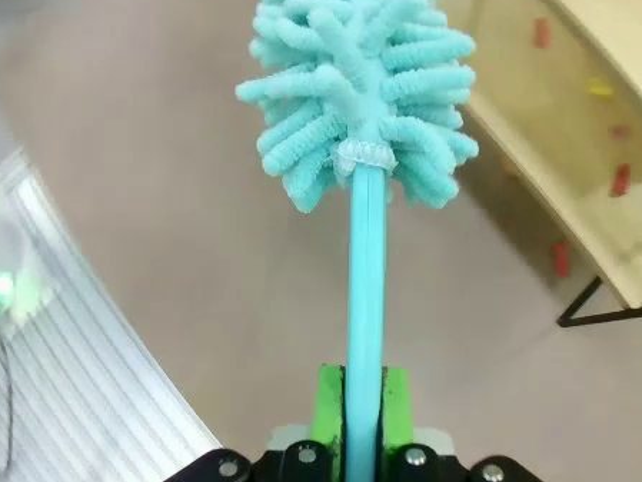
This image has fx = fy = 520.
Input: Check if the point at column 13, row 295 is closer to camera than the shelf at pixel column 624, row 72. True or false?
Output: false
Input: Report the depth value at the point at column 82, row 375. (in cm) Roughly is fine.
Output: 70 centimeters
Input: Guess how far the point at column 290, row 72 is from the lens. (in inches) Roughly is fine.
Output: 5 inches
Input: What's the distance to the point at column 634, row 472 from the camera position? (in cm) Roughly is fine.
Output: 54 centimeters
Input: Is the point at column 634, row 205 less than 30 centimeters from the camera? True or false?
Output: false
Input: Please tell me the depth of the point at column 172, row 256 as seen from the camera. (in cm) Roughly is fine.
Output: 59 centimeters
